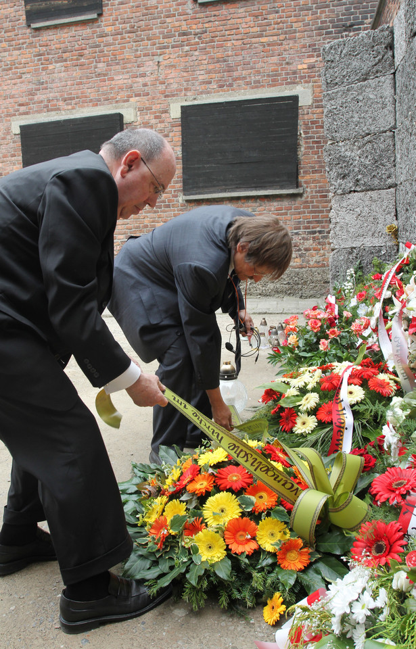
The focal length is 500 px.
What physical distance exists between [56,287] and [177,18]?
27.6 ft

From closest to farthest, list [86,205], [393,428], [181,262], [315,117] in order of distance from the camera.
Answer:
[86,205], [393,428], [181,262], [315,117]

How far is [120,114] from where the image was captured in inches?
341

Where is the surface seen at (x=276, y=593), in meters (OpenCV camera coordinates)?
(0.22, 0.88, 1.64)

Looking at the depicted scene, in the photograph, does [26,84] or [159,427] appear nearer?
[159,427]

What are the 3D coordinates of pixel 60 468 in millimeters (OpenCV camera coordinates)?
(-476, 464, 1620)

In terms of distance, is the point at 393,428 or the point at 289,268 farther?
the point at 289,268

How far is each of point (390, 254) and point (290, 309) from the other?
3.17 m

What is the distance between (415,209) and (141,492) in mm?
2998

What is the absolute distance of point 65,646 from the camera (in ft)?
5.35

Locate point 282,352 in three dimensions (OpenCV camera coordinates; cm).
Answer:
(54, 20, 365)

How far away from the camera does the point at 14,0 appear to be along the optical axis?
911 cm

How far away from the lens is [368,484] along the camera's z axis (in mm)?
1920

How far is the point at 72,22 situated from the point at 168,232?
781 cm

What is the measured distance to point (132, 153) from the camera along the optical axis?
70.7 inches

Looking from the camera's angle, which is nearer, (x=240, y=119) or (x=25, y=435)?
(x=25, y=435)

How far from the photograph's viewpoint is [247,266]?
8.55 ft

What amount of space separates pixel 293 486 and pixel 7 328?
113 cm

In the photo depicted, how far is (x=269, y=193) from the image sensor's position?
8.21m

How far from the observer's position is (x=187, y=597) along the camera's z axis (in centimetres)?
171

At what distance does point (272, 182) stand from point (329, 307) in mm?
4960

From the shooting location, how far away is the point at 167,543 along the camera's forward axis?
187 centimetres

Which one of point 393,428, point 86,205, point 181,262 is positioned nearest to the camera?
point 86,205
